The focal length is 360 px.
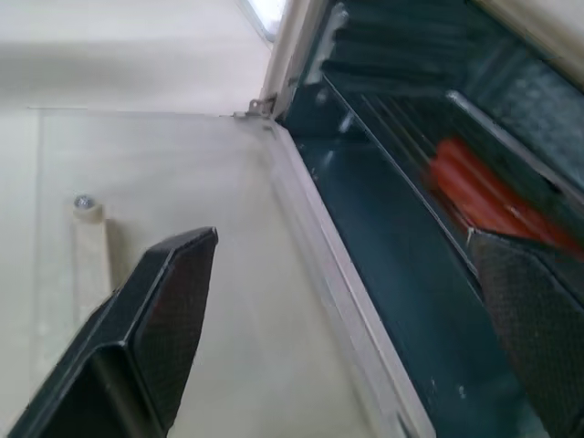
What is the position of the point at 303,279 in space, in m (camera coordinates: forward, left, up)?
(0.228, -0.010, -0.039)

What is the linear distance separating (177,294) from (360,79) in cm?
24.3

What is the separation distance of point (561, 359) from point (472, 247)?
0.131 feet

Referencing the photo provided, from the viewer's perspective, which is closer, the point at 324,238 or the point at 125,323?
the point at 125,323

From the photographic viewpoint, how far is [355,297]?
0.201m

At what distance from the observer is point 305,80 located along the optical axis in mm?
258

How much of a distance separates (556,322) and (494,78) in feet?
0.991

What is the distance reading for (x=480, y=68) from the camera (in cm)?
30.4

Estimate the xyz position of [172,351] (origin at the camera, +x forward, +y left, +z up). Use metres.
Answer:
(0.070, 0.022, -0.026)

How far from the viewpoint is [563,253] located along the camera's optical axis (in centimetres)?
7.4

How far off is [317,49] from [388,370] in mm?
203

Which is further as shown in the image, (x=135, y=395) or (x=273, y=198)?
(x=273, y=198)

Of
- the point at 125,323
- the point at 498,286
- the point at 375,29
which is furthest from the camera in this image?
the point at 375,29

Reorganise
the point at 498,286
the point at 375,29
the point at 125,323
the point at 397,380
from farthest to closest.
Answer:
the point at 375,29
the point at 397,380
the point at 498,286
the point at 125,323

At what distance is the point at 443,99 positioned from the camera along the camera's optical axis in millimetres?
312

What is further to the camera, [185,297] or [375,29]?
[375,29]

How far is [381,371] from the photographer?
6.95 inches

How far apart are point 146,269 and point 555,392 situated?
0.268 ft

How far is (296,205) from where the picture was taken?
0.260 metres

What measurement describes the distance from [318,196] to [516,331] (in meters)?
0.189

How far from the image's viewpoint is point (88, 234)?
8.37 inches

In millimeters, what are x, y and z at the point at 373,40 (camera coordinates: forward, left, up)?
(247, -60, 123)

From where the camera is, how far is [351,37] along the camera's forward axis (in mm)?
241
